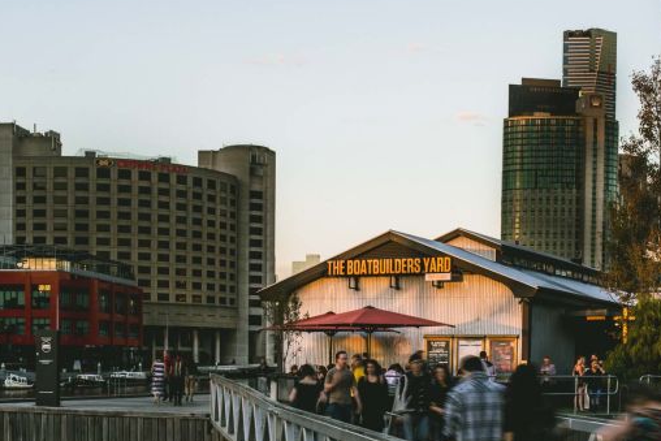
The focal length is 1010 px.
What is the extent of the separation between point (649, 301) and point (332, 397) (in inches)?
704

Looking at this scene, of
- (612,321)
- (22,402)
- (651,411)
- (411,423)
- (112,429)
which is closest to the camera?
(651,411)

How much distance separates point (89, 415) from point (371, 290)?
52.6ft

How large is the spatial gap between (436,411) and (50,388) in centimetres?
1584

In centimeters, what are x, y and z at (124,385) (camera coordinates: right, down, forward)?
(-1333, 1069, 6511)

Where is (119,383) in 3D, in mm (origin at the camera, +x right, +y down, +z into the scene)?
(-14015, 10792, 66797)

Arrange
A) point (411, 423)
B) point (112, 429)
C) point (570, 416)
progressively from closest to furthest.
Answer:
point (570, 416)
point (411, 423)
point (112, 429)

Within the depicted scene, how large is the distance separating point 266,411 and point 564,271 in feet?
129

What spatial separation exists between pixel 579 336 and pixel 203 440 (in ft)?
71.9

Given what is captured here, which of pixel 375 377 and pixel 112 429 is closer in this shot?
pixel 375 377

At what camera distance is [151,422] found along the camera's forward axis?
2239cm

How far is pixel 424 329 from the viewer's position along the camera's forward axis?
35622 mm

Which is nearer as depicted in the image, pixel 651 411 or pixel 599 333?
pixel 651 411

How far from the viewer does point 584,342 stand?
39.8m

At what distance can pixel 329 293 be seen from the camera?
125ft

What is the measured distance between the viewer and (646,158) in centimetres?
3234

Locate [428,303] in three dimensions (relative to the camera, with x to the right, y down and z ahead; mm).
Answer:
(3527, 2995, 36223)

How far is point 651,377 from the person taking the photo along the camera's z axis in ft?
93.2

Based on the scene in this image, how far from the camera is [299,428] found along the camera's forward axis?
1268cm

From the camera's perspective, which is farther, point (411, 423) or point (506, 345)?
point (506, 345)

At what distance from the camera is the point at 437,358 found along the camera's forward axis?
35.4 meters

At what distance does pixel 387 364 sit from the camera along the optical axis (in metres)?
35.9

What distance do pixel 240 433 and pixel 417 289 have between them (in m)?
19.3
